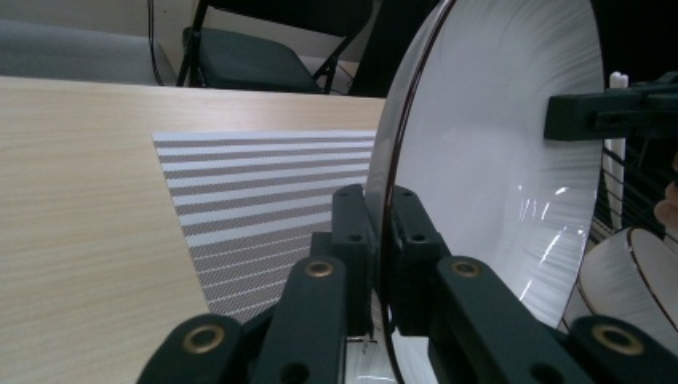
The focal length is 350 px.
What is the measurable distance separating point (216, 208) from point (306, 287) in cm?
26.5

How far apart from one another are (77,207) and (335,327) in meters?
0.29

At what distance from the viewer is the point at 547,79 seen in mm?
179

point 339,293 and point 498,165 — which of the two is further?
point 498,165

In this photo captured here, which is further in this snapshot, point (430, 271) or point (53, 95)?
point (53, 95)

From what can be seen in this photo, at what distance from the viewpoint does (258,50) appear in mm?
1159

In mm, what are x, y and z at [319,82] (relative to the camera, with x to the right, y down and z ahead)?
(-78, -416, 1316)

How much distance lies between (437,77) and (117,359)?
23.1 centimetres

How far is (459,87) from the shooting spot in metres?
0.16

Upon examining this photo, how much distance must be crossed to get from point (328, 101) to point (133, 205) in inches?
13.54

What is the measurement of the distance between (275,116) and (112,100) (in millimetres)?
183

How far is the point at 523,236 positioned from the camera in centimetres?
19.8

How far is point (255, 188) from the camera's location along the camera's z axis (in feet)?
1.14

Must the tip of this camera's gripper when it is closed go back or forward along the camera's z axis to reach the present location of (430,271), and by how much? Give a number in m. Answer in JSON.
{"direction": "back", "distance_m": 0.038}

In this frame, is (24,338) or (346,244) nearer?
(346,244)

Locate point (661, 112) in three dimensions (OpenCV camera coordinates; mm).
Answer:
(157, -39, 168)

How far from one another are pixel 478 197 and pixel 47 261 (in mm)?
273

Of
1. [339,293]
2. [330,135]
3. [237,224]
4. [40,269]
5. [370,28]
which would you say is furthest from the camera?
[370,28]

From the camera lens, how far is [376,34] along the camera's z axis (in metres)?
1.47

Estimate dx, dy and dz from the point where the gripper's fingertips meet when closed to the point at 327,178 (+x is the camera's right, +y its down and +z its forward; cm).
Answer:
(-2.4, -2.3, 28.6)

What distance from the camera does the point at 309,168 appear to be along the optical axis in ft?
1.32

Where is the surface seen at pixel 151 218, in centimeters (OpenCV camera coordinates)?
(-15.2, 2.1, 27.8)

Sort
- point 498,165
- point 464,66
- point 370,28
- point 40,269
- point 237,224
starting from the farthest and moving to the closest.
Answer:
point 370,28, point 237,224, point 40,269, point 498,165, point 464,66

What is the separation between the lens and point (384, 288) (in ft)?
0.27

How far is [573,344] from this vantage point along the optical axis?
2.17 inches

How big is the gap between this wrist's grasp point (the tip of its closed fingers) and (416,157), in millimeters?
51

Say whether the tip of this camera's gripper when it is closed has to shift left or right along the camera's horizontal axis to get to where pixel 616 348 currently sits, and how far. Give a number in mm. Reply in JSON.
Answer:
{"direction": "right", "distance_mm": 33}
